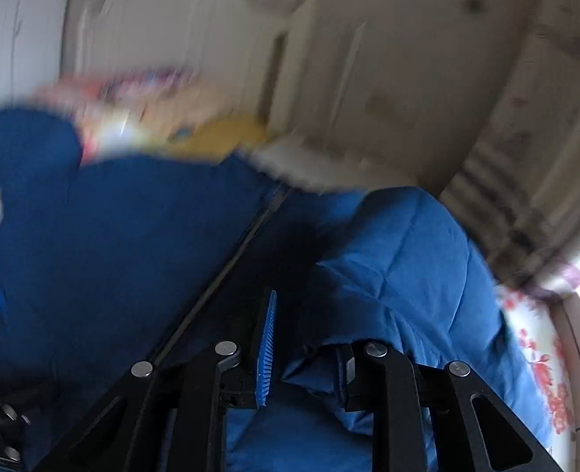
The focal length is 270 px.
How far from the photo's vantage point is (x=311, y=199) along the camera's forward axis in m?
0.294

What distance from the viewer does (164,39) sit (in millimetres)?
896

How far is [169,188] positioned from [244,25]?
2.970 ft

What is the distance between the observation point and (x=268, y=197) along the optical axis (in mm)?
288

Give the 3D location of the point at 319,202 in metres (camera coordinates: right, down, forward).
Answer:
(0.032, -0.036, 0.291)

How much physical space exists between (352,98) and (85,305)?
3.182ft

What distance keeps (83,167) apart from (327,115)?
2.807 feet

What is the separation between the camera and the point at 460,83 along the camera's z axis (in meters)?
0.694

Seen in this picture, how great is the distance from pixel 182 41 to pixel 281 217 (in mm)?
1124

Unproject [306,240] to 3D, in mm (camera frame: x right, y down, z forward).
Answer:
(15, 4, 245)

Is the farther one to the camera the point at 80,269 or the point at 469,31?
the point at 469,31

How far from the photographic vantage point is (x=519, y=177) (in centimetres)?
49.8

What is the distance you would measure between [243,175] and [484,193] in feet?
2.071

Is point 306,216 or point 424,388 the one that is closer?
point 424,388

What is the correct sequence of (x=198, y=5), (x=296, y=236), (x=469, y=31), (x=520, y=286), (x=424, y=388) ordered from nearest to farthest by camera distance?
(x=424, y=388) → (x=296, y=236) → (x=520, y=286) → (x=469, y=31) → (x=198, y=5)

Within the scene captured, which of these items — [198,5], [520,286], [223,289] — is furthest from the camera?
[198,5]

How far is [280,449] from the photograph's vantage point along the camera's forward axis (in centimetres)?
11.3

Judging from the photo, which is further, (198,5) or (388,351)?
(198,5)

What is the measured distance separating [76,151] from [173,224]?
196mm

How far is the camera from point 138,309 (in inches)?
6.49

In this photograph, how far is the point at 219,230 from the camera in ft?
0.787

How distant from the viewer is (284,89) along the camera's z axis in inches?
35.14

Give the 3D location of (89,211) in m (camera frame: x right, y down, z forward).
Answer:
(-0.204, -0.024, 0.221)
